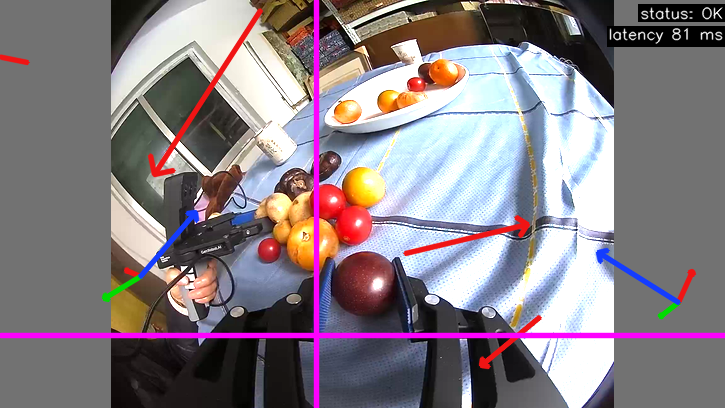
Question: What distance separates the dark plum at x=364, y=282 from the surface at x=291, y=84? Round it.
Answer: 183 cm

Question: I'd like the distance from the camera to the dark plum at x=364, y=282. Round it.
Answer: 10 cm

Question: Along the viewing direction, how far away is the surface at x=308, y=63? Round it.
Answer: 132 cm

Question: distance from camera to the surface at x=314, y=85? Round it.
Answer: 137 cm

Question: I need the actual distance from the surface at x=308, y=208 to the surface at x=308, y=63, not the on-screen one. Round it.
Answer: 185 cm

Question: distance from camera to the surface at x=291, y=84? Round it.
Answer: 134 cm

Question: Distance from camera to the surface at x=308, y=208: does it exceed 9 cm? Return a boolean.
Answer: true

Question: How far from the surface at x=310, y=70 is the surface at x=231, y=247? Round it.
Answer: 187 cm

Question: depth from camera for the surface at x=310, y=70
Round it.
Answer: 138 cm

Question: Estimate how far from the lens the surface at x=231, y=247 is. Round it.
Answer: 17 cm

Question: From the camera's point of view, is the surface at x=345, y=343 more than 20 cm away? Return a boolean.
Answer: false

